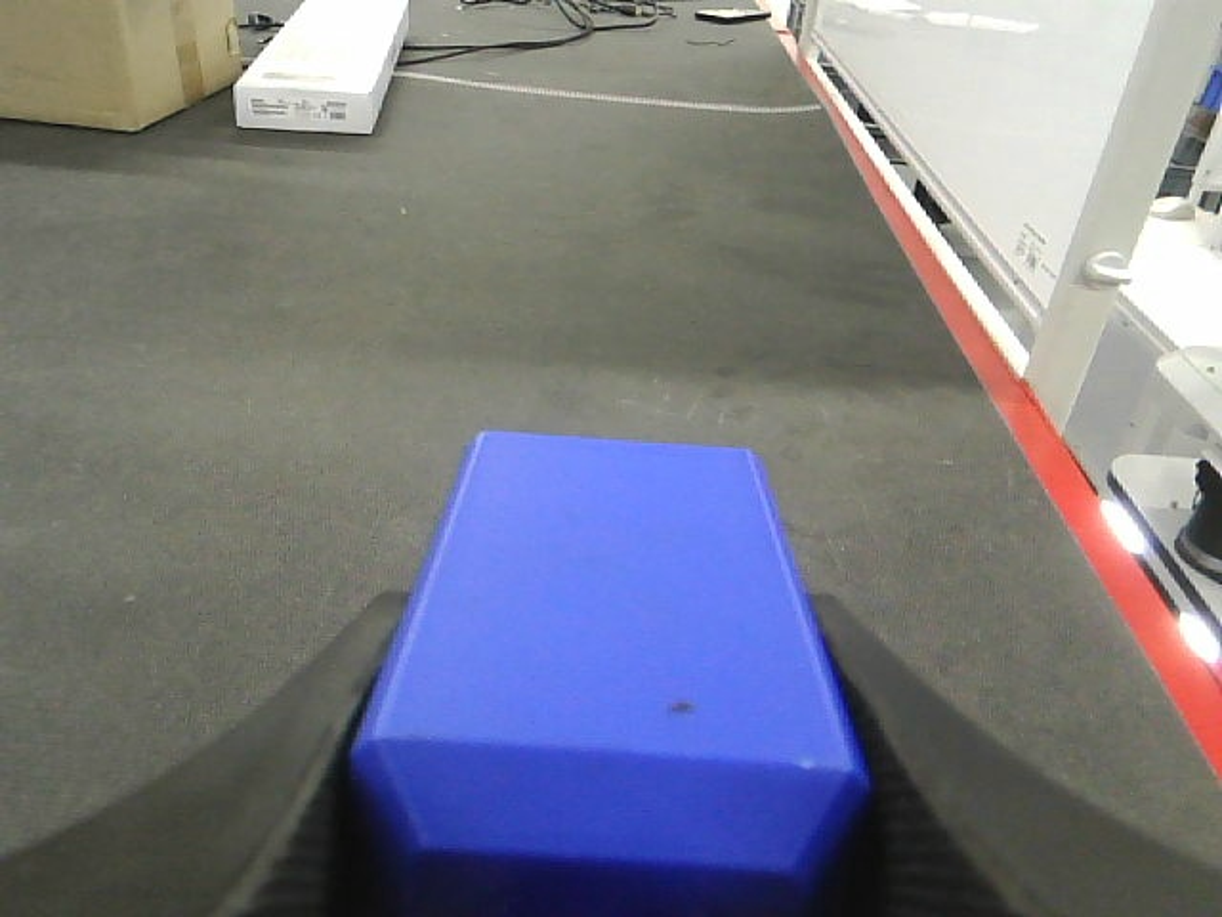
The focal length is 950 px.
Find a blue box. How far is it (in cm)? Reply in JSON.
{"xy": [602, 535], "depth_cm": 11.3}
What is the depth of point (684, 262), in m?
0.805
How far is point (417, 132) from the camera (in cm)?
105.3
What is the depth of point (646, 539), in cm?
11.3
